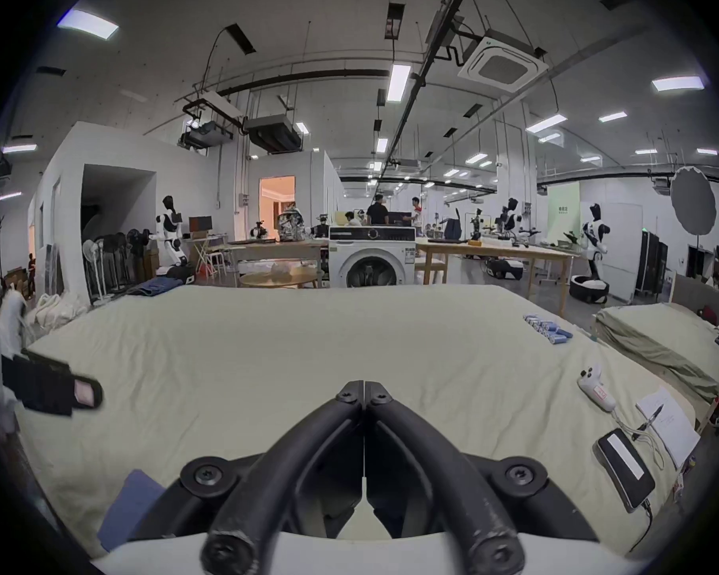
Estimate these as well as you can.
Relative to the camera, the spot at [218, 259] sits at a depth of 13.2 feet.
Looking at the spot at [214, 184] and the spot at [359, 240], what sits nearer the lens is the spot at [359, 240].
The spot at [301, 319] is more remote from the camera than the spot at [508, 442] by 1.5 feet.
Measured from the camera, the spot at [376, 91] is 16.9 feet away.
